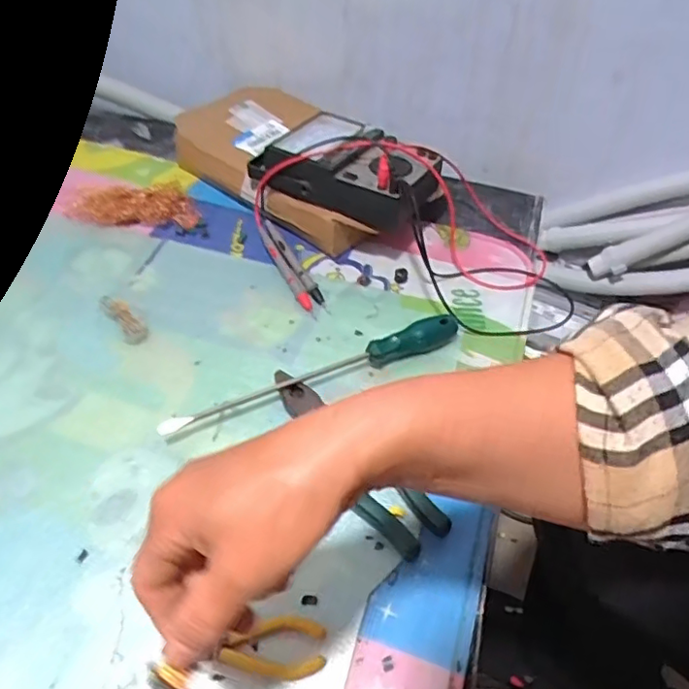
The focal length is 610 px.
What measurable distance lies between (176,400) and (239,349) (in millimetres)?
79

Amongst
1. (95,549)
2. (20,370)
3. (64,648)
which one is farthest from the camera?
(20,370)

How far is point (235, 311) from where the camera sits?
0.624 m

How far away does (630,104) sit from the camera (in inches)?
32.29

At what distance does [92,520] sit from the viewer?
1.546 feet

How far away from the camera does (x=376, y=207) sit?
620mm

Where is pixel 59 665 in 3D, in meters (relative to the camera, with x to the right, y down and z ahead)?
(-0.189, 0.213, 0.403)

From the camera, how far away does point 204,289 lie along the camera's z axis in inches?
25.38

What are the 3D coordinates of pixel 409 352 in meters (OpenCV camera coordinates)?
(0.061, 0.008, 0.576)

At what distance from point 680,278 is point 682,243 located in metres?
0.047

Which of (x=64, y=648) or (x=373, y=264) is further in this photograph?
(x=373, y=264)

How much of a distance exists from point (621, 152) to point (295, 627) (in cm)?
82.3

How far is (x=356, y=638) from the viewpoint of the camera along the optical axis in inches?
16.49

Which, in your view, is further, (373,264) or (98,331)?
(373,264)

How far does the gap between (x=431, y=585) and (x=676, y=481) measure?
23.1 cm

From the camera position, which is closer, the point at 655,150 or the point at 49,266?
the point at 49,266

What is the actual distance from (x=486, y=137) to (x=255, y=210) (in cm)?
43.6

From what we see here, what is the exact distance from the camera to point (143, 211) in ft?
2.271

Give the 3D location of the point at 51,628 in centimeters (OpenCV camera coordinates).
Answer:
(-20.0, 19.4, 41.6)

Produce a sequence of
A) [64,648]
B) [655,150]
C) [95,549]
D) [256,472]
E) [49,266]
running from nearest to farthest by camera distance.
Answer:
[256,472] → [64,648] → [95,549] → [49,266] → [655,150]

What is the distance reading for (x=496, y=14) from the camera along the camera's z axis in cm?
73.8

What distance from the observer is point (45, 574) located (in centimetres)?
43.8

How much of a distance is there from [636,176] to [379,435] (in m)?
0.879
